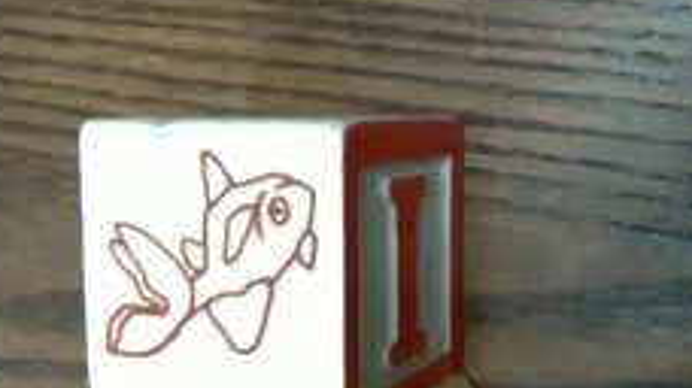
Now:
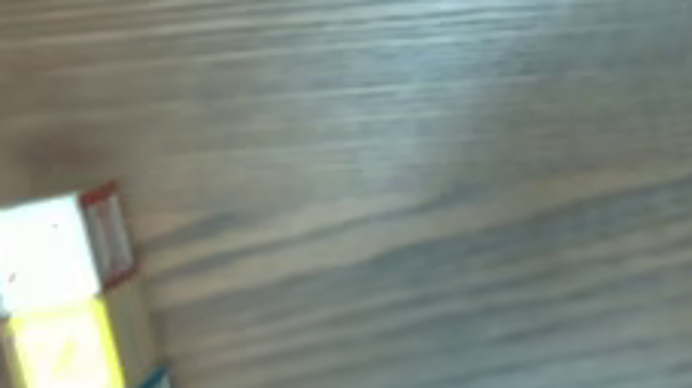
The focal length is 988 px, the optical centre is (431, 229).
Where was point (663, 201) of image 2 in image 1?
out of view
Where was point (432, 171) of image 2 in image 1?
out of view
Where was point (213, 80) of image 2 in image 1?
out of view
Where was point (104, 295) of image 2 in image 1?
out of view
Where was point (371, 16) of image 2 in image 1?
out of view
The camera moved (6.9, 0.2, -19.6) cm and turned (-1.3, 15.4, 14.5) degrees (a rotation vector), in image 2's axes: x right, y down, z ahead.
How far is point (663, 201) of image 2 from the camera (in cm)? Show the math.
Same point in image 1: out of view, so can't triangulate
Depth by eye ≈ 29.2 cm
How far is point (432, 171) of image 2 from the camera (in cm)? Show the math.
Same point in image 1: out of view, so can't triangulate
Depth by eye ≈ 29.6 cm
